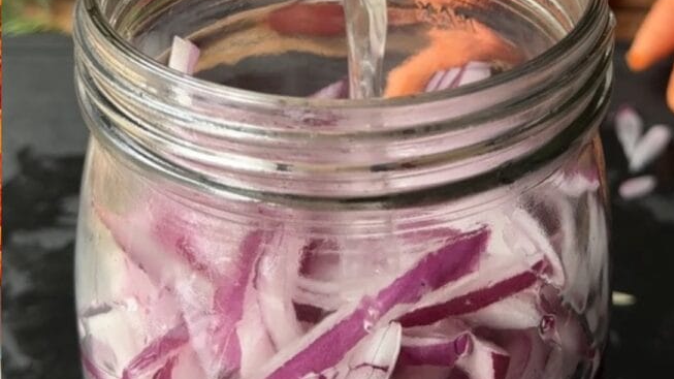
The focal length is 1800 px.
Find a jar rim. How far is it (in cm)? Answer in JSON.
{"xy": [320, 115], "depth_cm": 30.1}
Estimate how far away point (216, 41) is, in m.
0.37
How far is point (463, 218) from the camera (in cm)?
31.7
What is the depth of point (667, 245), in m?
0.43
